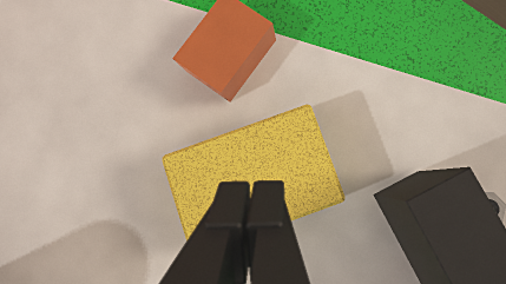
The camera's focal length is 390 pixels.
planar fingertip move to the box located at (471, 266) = right by 9.0 centimetres and down by 7.1 centimetres
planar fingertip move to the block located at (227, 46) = left by 3.2 centimetres and up by 0.7 centimetres
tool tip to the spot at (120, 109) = 22.0 centimetres
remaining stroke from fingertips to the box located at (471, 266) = 5.7 centimetres
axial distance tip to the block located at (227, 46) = 17.3 centimetres
